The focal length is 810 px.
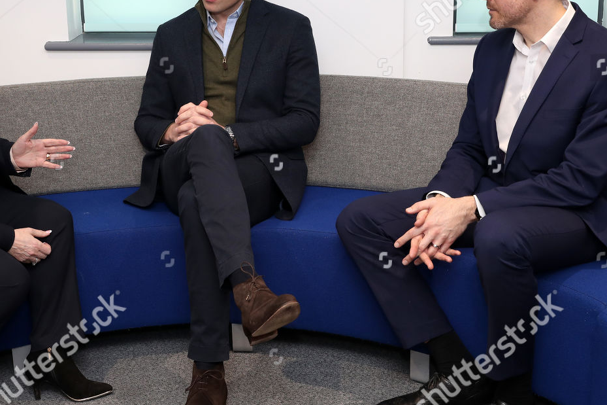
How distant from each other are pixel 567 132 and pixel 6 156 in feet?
5.88

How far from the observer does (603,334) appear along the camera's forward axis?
2084 mm

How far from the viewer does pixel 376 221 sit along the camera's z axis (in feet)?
8.26

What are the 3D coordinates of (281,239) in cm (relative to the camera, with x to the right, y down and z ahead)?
(-7, 12, 269)

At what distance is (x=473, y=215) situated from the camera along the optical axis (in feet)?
7.82

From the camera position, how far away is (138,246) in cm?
274

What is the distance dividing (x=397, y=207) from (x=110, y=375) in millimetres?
1097

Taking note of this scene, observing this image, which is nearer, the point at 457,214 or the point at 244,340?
the point at 457,214

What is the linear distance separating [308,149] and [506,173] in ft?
2.90

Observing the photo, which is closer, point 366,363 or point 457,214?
point 457,214

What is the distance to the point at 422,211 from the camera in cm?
237

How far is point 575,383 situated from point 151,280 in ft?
4.56

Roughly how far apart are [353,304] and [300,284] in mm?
185

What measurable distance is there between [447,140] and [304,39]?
0.65m

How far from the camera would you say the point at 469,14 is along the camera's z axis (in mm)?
3388

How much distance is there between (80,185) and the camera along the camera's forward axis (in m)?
3.15

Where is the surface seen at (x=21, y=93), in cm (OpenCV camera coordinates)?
(-108, -42, 304)

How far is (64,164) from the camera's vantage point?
123 inches

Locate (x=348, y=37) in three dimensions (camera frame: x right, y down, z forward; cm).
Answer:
(18, -67, 329)

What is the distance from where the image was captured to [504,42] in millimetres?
2621
